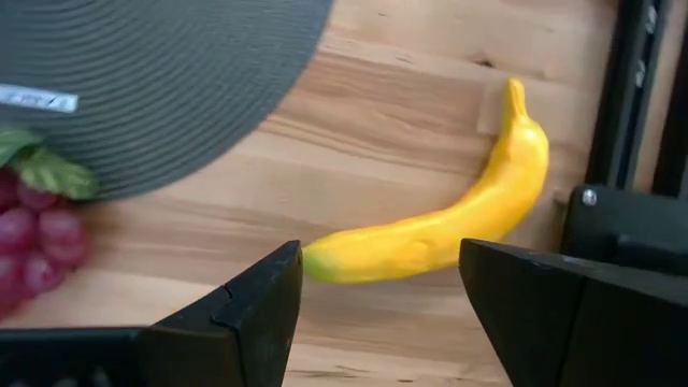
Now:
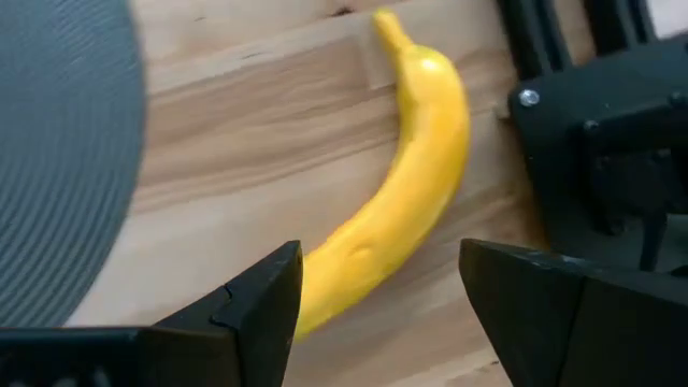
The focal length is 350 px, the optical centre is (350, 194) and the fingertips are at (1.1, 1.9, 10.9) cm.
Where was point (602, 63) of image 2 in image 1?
[653, 200]
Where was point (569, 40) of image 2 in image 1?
[637, 169]
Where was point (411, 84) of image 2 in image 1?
[511, 143]
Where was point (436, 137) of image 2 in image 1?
[513, 190]
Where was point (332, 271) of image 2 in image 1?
[392, 247]
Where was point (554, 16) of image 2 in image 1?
[636, 148]
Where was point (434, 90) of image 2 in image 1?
[526, 156]
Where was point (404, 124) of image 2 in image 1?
[490, 169]
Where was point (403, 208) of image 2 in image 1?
[465, 229]
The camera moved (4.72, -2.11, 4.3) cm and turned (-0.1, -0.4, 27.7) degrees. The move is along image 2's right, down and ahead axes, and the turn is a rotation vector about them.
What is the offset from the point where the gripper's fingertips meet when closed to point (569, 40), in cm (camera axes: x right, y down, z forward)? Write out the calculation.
In image 1: (637, 169)
Lens distortion: small, but the parallax is too slight for a reliable depth
Depth ≈ 21.3 cm
Right of the camera ≈ 13.5 cm
Down from the camera ≈ -9.5 cm
Offset = (right, down, depth) - fingertips = (13.5, -9.5, 21.3) - (1.1, 1.9, 10.9) = (12.4, -11.4, 10.4) cm
Between the fingers? no
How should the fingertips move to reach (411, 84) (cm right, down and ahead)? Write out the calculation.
In image 1: (511, 143)
Lens distortion: small
Corrected for the turn = (511, 143) rotated by (0.1, 0.4, -27.7) degrees = (471, 72)
Parallax in x = 471 - 411 = 60 px
Pixels from centre = 471 - 350 = 121 px
Depth = (focal length · move right - pixels from centre · move ahead) / parallax = (350 · 4.72 - 121 · 4.3) / 60 = (1652 - 520.3) / 60 = 1131.7 / 60 = 18.9 cm
Right of the camera = (x - centre x) · depth / focal length = (411 - 350) · 18.9 / 350 = 3.3 cm
Down from the camera = (y - centre y) · depth / focal length = (84 - 194) · 18.9 / 350 = -5.9 cm
Offset = (right, down, depth) - fingertips = (3.3, -5.9, 18.9) - (1.1, 1.9, 10.9) = (2.2, -7.8, 8.0) cm
Between the fingers? no
